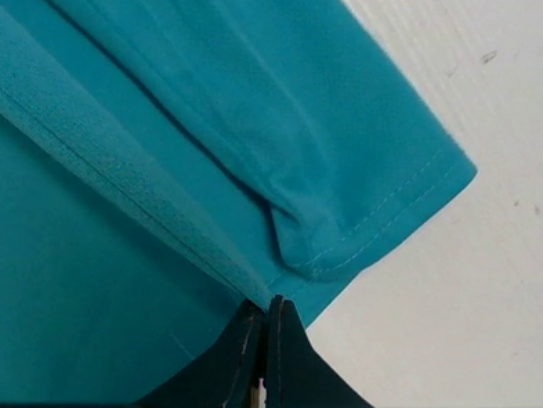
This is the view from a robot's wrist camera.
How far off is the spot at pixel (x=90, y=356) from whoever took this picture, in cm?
16.4 cm
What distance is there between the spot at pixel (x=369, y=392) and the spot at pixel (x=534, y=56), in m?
0.147 m
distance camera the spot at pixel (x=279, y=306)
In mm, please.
135 mm
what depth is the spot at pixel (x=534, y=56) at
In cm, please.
21.6 cm
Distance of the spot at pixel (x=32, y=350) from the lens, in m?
0.162 m
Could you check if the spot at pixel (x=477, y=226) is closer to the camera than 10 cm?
no
